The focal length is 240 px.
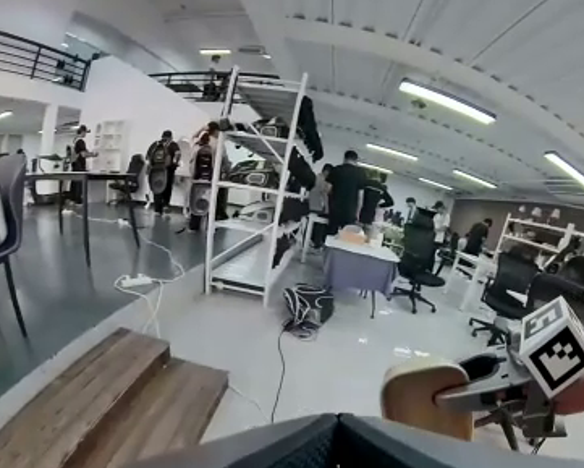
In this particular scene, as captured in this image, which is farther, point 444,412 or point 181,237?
point 181,237

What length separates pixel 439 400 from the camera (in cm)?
21.8

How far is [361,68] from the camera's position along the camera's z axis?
297.6cm

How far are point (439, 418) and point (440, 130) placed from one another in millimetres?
4756

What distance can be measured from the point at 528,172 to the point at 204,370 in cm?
593.2

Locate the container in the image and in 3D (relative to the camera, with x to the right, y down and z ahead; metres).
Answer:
[419,397], at (0.160, 0.203, 0.235)

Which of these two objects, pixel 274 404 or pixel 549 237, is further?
pixel 549 237

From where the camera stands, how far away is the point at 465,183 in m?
4.740

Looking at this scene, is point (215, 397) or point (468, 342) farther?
point (468, 342)

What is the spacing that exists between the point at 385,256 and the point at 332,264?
0.511 metres

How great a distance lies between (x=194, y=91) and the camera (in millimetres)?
5561

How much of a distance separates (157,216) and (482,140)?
5.680 meters

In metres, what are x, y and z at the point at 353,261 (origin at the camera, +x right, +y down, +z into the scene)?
(0.547, 0.236, 2.133)

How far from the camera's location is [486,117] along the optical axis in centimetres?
230.3

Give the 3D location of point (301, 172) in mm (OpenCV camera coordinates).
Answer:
(91, -628, 2545)

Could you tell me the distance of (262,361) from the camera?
4.666 ft

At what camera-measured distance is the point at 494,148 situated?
348.9 cm

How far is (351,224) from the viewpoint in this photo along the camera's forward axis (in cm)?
333.3
